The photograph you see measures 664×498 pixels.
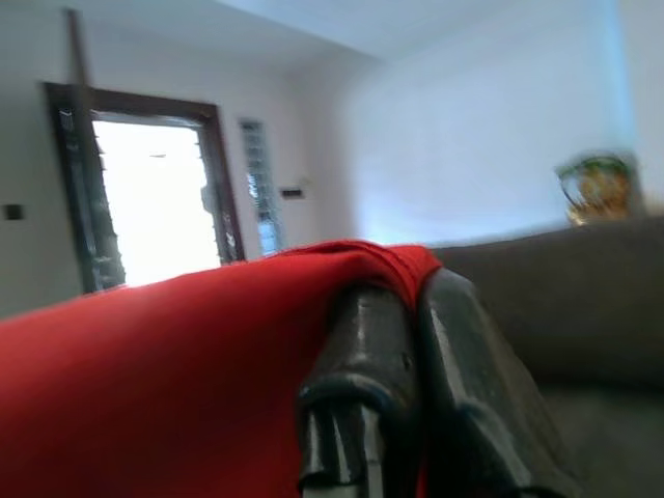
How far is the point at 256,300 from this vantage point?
0.250 feet

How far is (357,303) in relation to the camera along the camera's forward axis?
0.069m

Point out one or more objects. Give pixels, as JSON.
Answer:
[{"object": "red fabric", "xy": [156, 394]}, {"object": "bright window", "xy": [156, 197]}]

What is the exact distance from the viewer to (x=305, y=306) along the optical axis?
76 mm

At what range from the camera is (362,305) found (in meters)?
0.069

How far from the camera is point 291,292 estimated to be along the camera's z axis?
76 mm

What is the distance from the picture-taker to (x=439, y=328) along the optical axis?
0.064 metres

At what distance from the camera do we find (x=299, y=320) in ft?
0.251

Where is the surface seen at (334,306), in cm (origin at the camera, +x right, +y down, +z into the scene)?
(0.1, 1.1, 7.4)

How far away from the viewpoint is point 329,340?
0.064 meters
